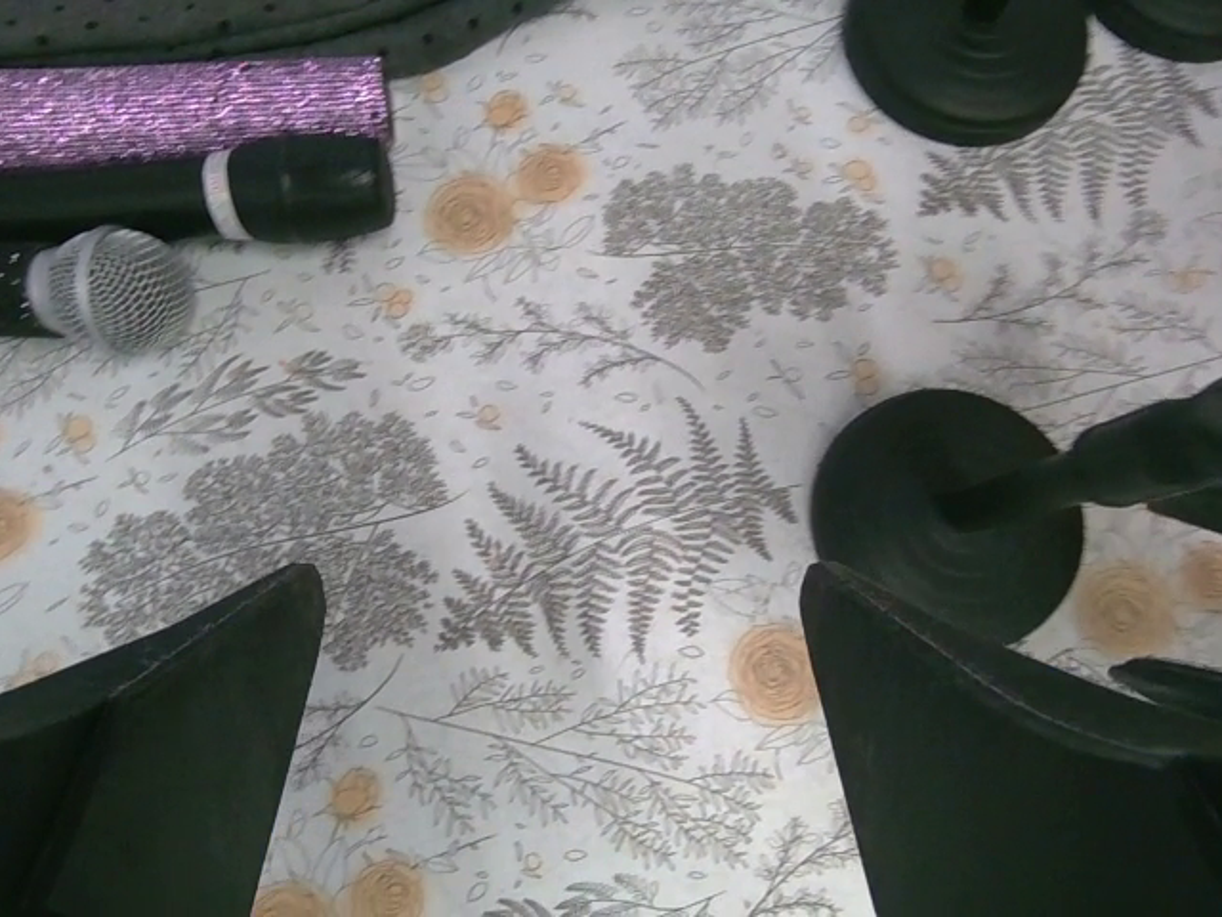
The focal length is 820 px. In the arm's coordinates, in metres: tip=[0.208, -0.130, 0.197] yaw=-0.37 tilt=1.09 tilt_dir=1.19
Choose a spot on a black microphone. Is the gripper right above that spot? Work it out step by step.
Black microphone: at (293, 190)
Going straight down, the gripper lands at: (562, 614)
Error right in the image ≈ -0.110 m
Error up in the image ≈ 0.164 m
Image right, in the arm's axes = (cos(yaw), sin(yaw)) = (cos(-0.37), sin(-0.37)) = (0.932, -0.362)
Image up, in the arm's axes = (-sin(yaw), cos(yaw)) = (0.362, 0.932)
Move = error right * image right + error up * image up = -0.110 * (0.932, -0.362) + 0.164 * (0.362, 0.932) = (-0.043, 0.193) m
Goal = tip + move = (0.208, -0.130) + (-0.043, 0.193) = (0.165, 0.063) m
Distance to move = sqrt((-0.043)^2 + 0.193^2) = 0.198 m
Lined up (within 0.02 m)? 0.198 >= 0.02, so no
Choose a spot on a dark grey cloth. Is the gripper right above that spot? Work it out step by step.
Dark grey cloth: at (113, 42)
Going straight down, the gripper lands at: (562, 614)
Error right in the image ≈ -0.199 m
Error up in the image ≈ 0.243 m
Image right, in the arm's axes = (cos(yaw), sin(yaw)) = (cos(-0.37), sin(-0.37)) = (0.932, -0.362)
Image up, in the arm's axes = (-sin(yaw), cos(yaw)) = (0.362, 0.932)
Move = error right * image right + error up * image up = -0.199 * (0.932, -0.362) + 0.243 * (0.362, 0.932) = (-0.098, 0.299) m
Goal = tip + move = (0.208, -0.130) + (-0.098, 0.299) = (0.110, 0.169) m
Distance to move = sqrt((-0.098)^2 + 0.299^2) = 0.315 m
Lined up (within 0.02 m)? 0.315 >= 0.02, so no
